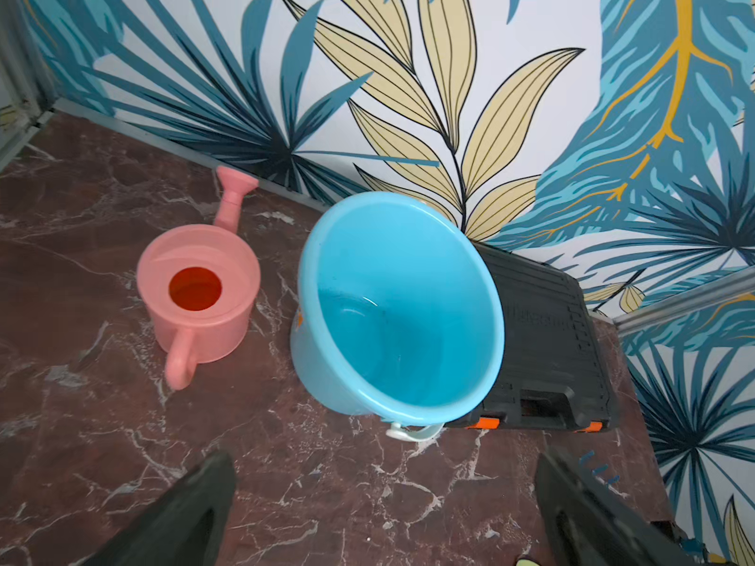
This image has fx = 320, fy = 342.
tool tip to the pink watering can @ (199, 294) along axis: 192 millimeters
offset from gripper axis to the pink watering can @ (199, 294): 169 millimeters left, 53 millimeters down
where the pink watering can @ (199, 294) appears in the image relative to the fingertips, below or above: above
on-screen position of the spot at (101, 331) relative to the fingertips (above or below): above
